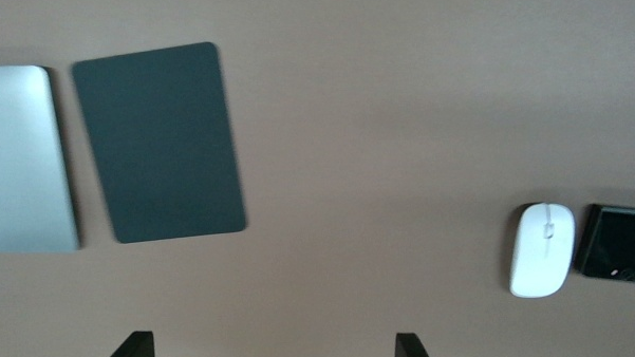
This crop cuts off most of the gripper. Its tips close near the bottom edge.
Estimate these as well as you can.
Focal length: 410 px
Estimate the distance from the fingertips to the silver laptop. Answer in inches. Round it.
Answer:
17 inches.
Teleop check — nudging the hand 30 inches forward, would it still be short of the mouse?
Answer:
No.
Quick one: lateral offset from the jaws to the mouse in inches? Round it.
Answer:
11 inches right.
